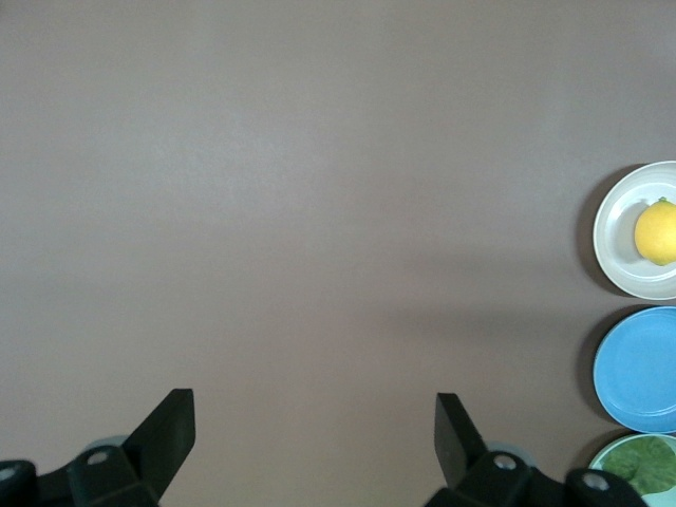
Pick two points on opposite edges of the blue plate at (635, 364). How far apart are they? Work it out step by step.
Real size ≈ 17.8 cm
Edge pixels: (634, 314), (634, 429)
Size in the image = 429 − 314 = 115 px
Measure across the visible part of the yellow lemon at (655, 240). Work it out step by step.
Real size ≈ 8.3 cm
Edge pixels: (655, 203), (655, 263)
Size in the image = 263 − 203 = 60 px
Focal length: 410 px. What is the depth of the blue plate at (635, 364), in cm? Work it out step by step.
Depth = focal length × real size / size in the image = 410 × 17.8 / 115 = 63.5 cm
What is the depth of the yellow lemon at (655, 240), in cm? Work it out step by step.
Depth = focal length × real size / size in the image = 410 × 8.3 / 60 = 56.7 cm
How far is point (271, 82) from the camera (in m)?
0.589
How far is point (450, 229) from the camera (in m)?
0.605
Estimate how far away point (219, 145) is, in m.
0.600
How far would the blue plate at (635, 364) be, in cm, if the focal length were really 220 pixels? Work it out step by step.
Depth = focal length × real size / size in the image = 220 × 17.8 / 115 = 34.1 cm
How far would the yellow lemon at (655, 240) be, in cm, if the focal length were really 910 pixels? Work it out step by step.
Depth = focal length × real size / size in the image = 910 × 8.3 / 60 = 125.9 cm
